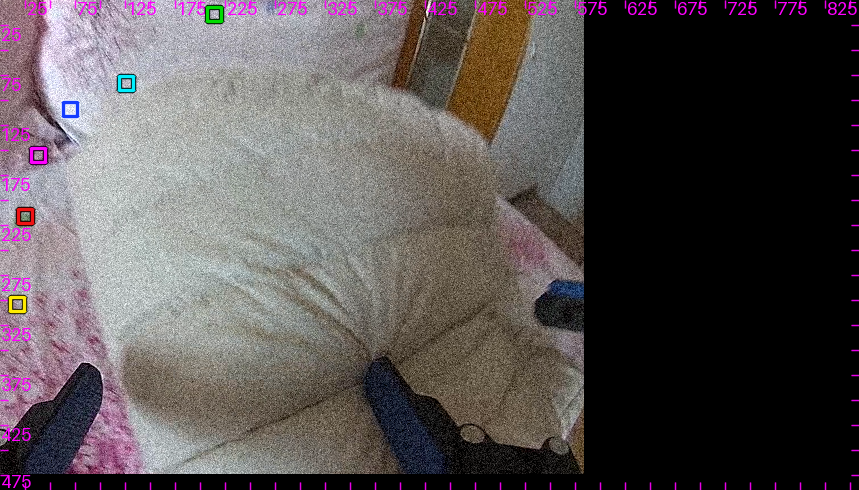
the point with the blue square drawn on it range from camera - 32.7 cm.
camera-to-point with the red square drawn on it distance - 24.0 cm.
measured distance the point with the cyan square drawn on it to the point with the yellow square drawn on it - 27.0 cm.
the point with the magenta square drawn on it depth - 30.1 cm.
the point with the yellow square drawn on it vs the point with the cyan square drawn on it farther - The point with the cyan square drawn on it.
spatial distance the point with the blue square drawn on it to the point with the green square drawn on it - 19.7 cm.
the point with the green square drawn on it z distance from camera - 33.0 cm.
